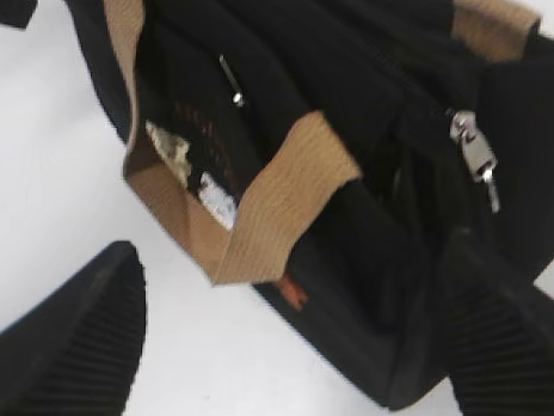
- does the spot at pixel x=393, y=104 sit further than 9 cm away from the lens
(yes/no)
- yes
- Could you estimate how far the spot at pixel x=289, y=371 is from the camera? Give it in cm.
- ~35.1 cm
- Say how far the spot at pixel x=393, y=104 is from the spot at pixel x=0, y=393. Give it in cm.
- ~14.4 cm
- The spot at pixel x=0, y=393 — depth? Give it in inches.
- ~2.9 in
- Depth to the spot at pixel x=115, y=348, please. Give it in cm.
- ~10.6 cm
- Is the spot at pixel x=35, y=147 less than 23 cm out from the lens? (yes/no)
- no
